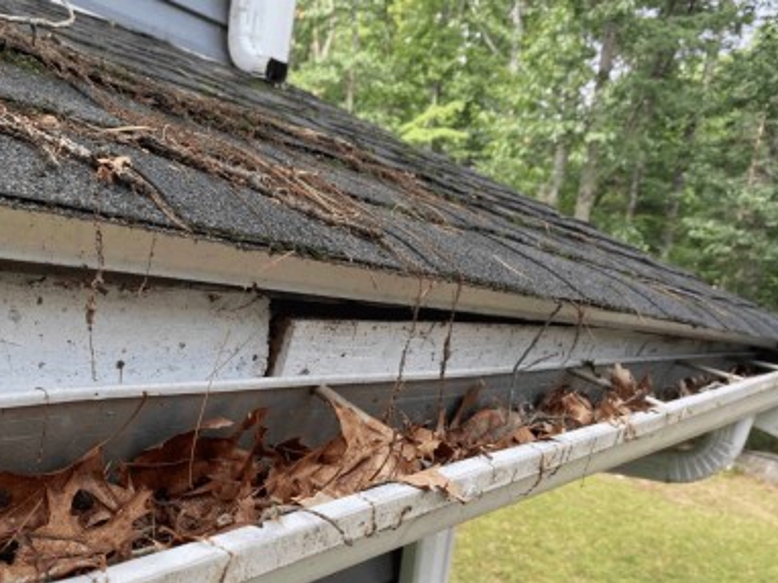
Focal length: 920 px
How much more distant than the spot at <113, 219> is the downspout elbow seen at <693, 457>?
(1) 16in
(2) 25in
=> (2) 25in
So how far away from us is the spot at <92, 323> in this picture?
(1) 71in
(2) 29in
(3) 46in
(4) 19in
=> (4) 19in
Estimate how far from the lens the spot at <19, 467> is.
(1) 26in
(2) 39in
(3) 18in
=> (3) 18in
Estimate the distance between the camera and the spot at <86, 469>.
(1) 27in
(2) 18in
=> (2) 18in
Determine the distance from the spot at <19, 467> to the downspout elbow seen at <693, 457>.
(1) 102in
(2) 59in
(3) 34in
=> (3) 34in
